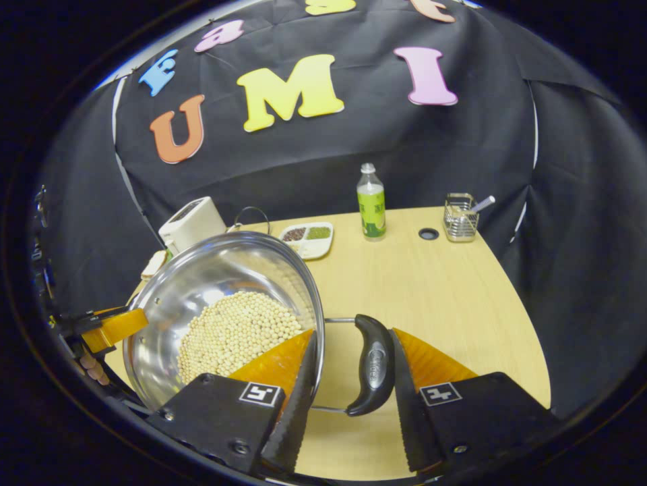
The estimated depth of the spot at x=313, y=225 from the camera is 65.3 cm.
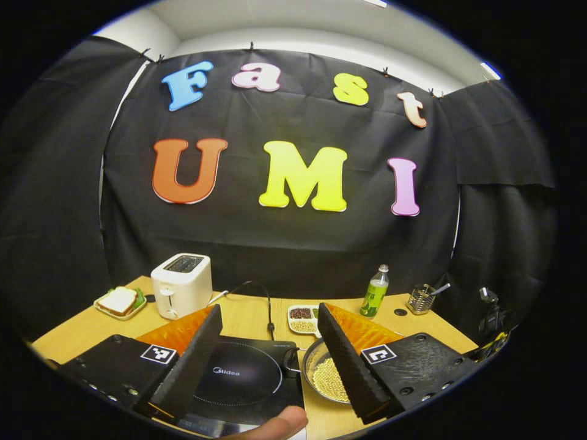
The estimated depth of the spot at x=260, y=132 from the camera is 70.3 cm.
